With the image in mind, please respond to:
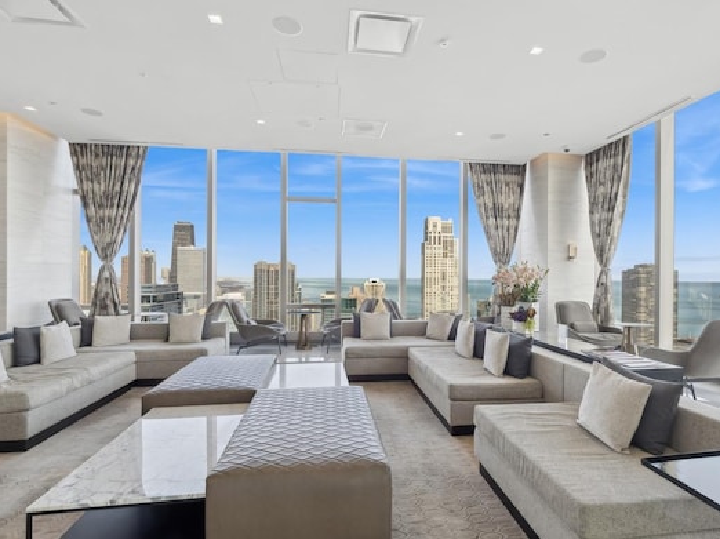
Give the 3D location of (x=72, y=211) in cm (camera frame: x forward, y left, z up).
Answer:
(757, 467, 94)

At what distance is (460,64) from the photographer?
13.6ft

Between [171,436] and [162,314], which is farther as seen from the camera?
[162,314]

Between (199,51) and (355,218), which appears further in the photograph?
(355,218)

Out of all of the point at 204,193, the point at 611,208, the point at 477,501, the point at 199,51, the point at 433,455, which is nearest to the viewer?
the point at 477,501

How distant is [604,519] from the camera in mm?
1562

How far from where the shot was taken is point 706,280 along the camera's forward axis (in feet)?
17.4

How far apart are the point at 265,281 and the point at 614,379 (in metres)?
6.63

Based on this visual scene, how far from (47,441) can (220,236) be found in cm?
483

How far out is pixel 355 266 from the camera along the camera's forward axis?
8.19 meters

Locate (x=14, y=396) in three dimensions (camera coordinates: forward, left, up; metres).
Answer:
(3.39, 2.50, -0.93)

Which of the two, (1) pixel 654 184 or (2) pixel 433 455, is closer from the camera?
(2) pixel 433 455

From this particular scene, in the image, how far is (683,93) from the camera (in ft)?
14.8

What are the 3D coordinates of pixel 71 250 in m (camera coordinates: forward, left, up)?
(7.67, 4.76, 0.31)

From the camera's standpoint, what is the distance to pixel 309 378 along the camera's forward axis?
4.19 meters

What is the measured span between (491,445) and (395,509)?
2.18ft

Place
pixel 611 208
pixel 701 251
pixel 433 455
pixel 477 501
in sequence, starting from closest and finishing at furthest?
pixel 477 501, pixel 433 455, pixel 701 251, pixel 611 208

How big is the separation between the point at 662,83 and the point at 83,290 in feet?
29.0

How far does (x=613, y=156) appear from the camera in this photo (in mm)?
6508

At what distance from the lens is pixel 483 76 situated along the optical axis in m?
4.39

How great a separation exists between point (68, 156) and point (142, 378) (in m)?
4.28

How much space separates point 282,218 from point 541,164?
4.65 meters

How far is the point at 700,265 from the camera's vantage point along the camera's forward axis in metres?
5.39
